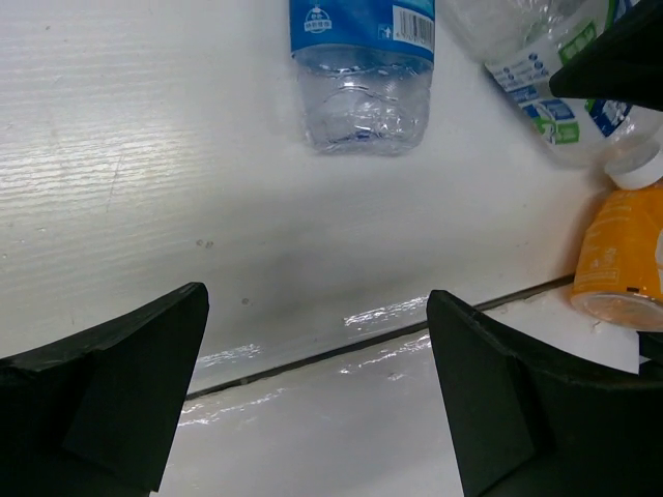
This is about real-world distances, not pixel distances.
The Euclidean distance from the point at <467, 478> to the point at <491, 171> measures 219 mm.
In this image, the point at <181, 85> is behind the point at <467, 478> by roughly 107 mm.
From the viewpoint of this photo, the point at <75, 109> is 200 mm away.
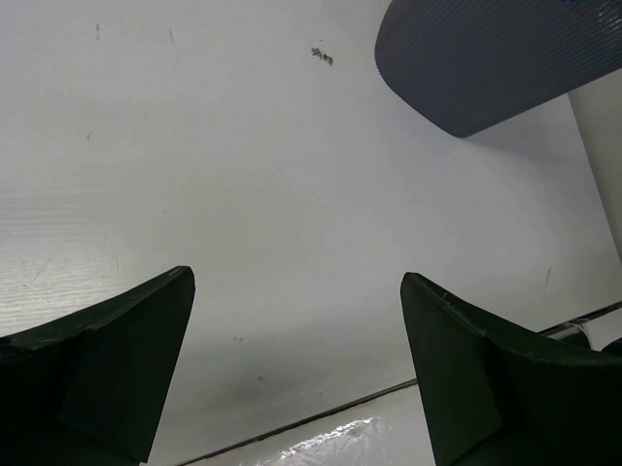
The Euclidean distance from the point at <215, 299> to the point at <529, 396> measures 294 mm.
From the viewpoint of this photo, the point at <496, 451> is 76 mm away.
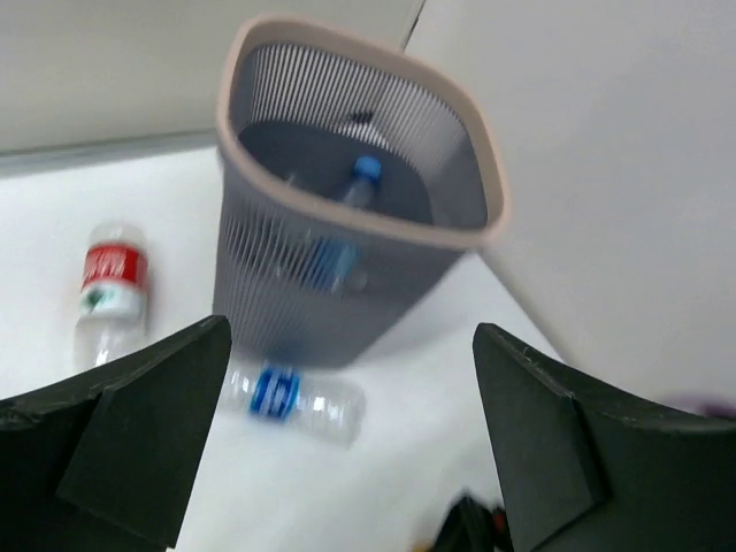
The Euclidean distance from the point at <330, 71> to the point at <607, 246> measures 457 mm.
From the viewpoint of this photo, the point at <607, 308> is 675 mm away.
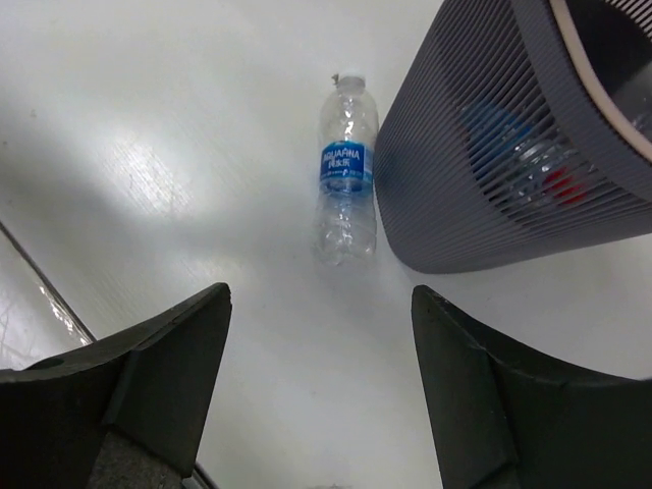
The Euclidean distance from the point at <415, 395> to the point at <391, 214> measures 195 mm.
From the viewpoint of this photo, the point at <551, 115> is 194 mm away.
